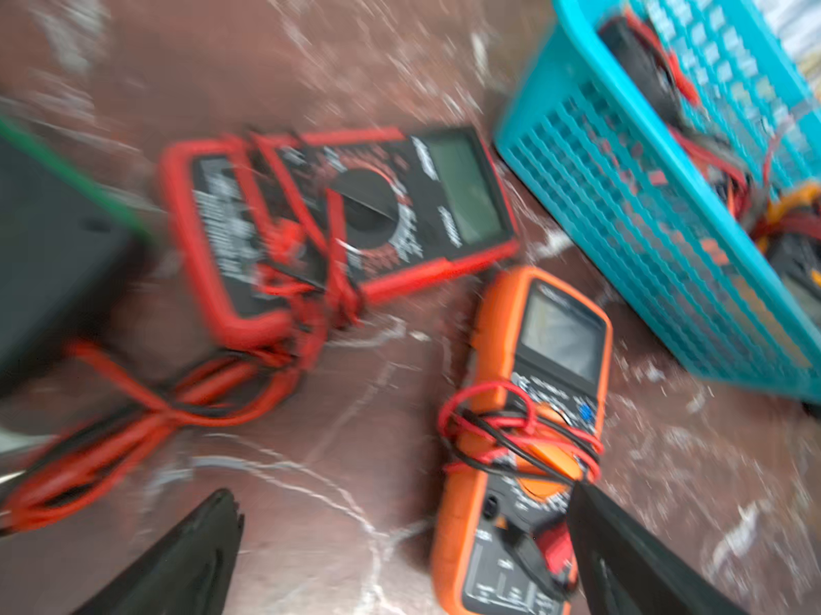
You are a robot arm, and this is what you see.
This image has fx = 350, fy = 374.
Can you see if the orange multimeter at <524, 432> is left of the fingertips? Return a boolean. false
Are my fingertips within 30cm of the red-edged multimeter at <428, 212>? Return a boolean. true
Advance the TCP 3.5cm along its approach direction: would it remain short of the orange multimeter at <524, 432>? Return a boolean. true
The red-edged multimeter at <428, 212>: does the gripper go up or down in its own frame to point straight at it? up
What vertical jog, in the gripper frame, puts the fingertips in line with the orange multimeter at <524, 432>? down by 4.3cm
